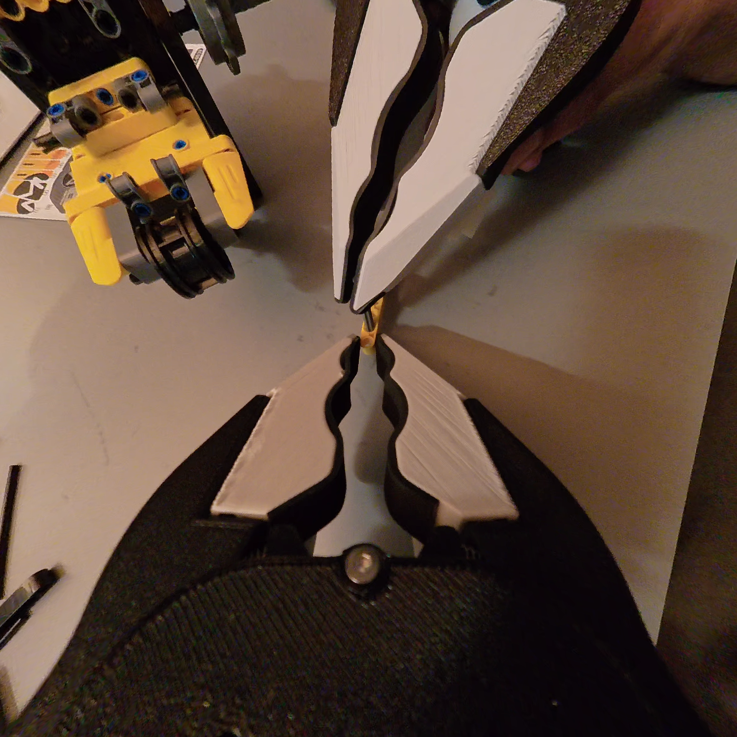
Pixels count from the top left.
The estimated depth of the grey table at (558, 319) from the camera is 15.6 cm.
Between the spot at pixel (574, 270) and the spot at pixel (135, 95), the greater distance from the camera belongs to the spot at pixel (574, 270).
The leaflet at (32, 187) is farther from the camera than the spot at pixel (523, 480) by 17.2 cm.
The spot at pixel (358, 39) is at a depth of 10.8 cm.
